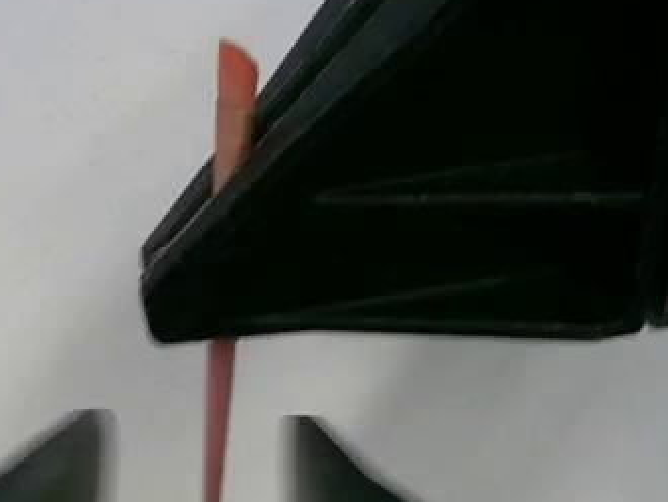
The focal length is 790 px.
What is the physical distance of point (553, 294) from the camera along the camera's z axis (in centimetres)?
13.0

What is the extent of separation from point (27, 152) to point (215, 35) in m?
0.160

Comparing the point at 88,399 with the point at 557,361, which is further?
the point at 557,361

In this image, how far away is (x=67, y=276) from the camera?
1.420 ft

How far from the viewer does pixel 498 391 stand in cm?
45.1

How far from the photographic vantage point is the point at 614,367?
47.7cm

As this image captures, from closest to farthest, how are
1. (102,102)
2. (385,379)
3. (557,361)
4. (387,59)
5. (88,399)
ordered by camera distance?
(387,59) < (88,399) < (385,379) < (557,361) < (102,102)

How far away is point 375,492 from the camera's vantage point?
101 mm

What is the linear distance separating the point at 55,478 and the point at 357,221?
0.059 metres

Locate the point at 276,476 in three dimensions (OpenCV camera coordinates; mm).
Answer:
(-29, 115, 396)

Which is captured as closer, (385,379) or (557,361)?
(385,379)

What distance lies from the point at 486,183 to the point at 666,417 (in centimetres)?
39.6

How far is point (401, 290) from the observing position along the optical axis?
13.2cm

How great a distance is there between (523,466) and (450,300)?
1.071 ft

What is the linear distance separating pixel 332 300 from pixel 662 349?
413 millimetres

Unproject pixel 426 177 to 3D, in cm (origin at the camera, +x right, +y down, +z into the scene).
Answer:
(1.3, -1.1, 12.2)

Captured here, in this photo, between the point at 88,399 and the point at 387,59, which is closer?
the point at 387,59

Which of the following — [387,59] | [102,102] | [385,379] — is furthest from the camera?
[102,102]

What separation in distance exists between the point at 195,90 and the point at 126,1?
3.69 inches

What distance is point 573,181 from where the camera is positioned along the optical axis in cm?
12.2

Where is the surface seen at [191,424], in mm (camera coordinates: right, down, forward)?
(-74, 90, 401)

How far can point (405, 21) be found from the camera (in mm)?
114

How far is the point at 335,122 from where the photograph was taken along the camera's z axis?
11.7 centimetres
